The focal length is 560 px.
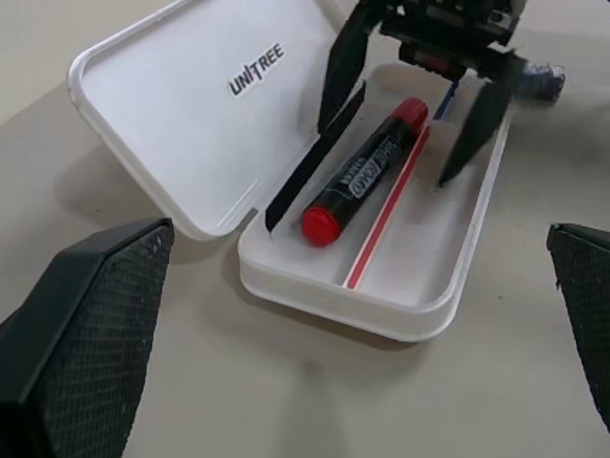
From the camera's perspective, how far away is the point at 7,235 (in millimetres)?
263

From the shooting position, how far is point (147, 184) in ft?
0.691

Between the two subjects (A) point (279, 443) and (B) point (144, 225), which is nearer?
(B) point (144, 225)

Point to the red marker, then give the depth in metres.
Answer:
(366,171), 0.266 metres

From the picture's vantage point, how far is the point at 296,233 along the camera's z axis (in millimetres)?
250

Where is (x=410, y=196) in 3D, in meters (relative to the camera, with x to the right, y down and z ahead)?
(0.051, -0.016, 0.269)

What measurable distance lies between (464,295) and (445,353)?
0.030 metres

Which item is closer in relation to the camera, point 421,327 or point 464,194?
point 421,327

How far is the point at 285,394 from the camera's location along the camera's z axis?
0.195 m

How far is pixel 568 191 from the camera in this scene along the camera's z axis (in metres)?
0.272

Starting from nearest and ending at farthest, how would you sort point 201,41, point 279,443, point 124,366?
point 124,366 → point 279,443 → point 201,41

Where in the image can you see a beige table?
[41,47]

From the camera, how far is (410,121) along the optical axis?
0.979 ft

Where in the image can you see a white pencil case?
[441,272]

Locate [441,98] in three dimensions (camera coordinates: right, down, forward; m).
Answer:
(0.085, -0.081, 0.341)

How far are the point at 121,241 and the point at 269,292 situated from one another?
0.134 meters

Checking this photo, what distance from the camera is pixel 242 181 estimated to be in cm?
24.1

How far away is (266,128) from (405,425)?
14.6 centimetres

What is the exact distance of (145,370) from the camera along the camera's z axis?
9.0cm

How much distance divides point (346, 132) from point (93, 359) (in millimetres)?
253
